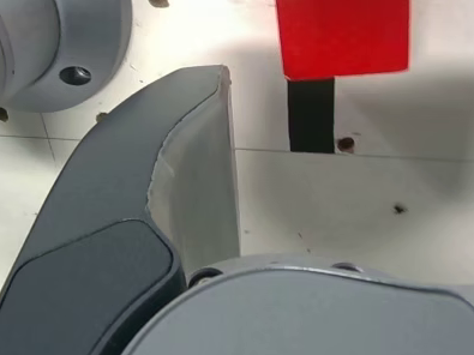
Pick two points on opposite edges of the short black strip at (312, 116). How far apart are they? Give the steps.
Real size ≈ 1.9 cm
Edges: (288, 116), (333, 116)
Size in pixels = 333 − 288 = 45 px
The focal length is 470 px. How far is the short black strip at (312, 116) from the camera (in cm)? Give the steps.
Distance from the camera = focal length × real size ÷ size in pixels = 470 × 1.9 ÷ 45 = 19.8 cm
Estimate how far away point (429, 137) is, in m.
0.200
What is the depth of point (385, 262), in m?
0.237
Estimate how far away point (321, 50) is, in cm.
14.9
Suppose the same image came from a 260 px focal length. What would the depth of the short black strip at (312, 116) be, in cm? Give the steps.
Distance from the camera = focal length × real size ÷ size in pixels = 260 × 1.9 ÷ 45 = 11.0 cm
